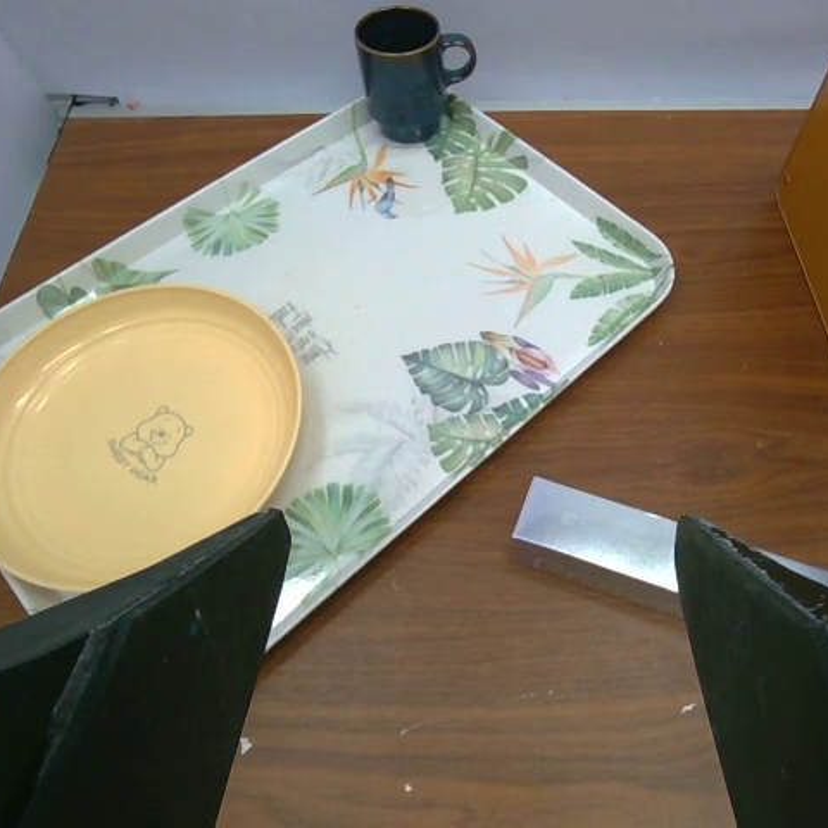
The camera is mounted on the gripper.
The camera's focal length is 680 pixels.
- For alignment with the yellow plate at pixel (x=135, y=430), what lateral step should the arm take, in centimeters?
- It's 22.7 cm left.
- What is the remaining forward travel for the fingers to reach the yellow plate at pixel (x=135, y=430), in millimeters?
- Something like 192 mm.
